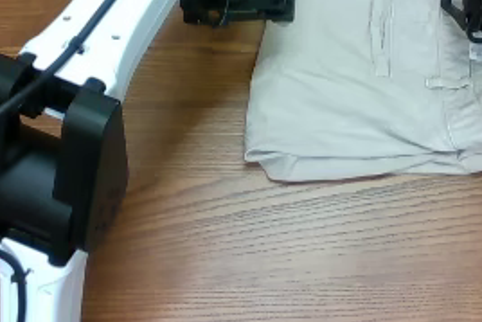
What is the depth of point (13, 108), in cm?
53.7
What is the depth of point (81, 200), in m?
0.50
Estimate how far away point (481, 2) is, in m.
0.83
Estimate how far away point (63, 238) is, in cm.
51.8
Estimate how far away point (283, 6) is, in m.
0.76
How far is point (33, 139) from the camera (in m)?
0.53
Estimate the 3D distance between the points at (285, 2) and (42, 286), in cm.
33.1
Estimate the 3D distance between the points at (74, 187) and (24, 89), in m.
0.07
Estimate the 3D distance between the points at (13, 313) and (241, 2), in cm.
33.2
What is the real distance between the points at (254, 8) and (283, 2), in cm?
2.7
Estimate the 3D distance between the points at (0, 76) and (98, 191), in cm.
9.0
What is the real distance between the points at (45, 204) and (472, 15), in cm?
50.7
